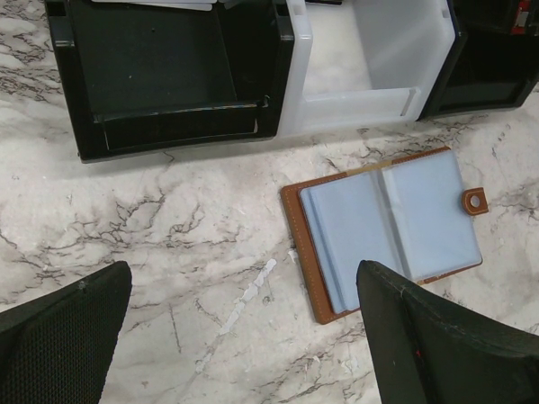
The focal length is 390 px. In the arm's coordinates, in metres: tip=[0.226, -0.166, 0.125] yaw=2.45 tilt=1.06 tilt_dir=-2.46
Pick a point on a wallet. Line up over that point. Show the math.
Wallet: at (387, 211)
Where the gripper would land: (189, 273)
Gap right in the picture ≈ 0.151 m
Gap up in the picture ≈ 0.048 m
Picture right, in the arm's axes = (cos(yaw), sin(yaw)) = (cos(2.45), sin(2.45)) = (-0.770, 0.638)
Picture up, in the arm's axes = (-sin(yaw), cos(yaw)) = (-0.638, -0.770)
Move = gap right × picture right + gap up × picture up = 0.151 × (-0.770, 0.638) + 0.048 × (-0.638, -0.770) = (-0.147, 0.059) m
New position = tip + move = (0.226, -0.166) + (-0.147, 0.059) = (0.079, -0.107) m
Distance to move = √((-0.147)² + 0.059²) = 0.158 m
Already lined up (within 0.02 m)? 0.158 ≥ 0.02, so no
